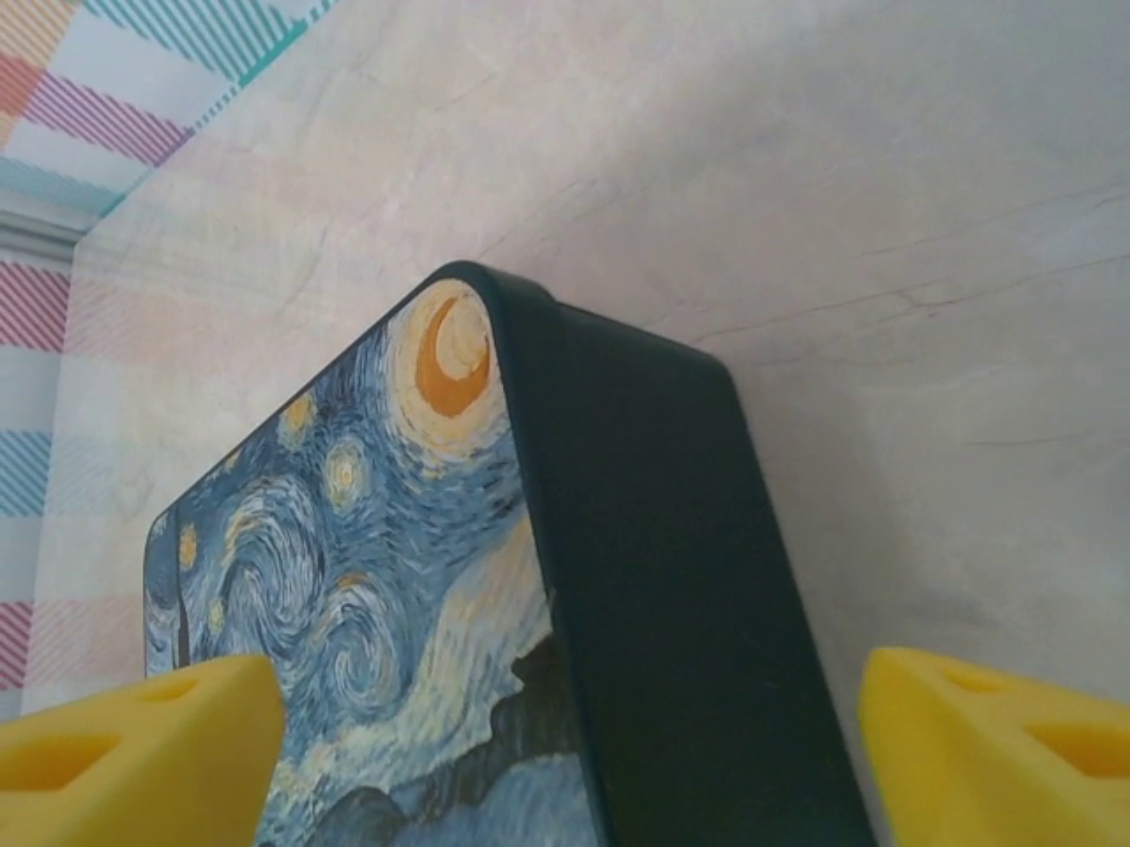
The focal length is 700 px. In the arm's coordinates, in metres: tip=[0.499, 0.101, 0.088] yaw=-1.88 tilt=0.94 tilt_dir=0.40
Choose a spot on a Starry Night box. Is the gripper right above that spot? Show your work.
Starry Night box: pixel (497, 551)
Where the gripper would land: (567, 687)
Gap right in the image ≈ -0.012 m
Gap up in the image ≈ 0.018 m
Image right, in the arm's axes = (cos(yaw), sin(yaw)) = (cos(-1.88), sin(-1.88)) = (-0.304, -0.953)
Image up, in the arm's axes = (-sin(yaw), cos(yaw)) = (0.953, -0.304)
Move = gap right × image right + gap up × image up = -0.012 × (-0.304, -0.953) + 0.018 × (0.953, -0.304) = (0.021, 0.006) m
Target = tip + move = (0.499, 0.101) + (0.021, 0.006) = (0.520, 0.107) m
Length of the move = √(0.021² + 0.006²) = 0.022 m
Lined up (within 0.02 m)? 0.022 ≥ 0.02, so no
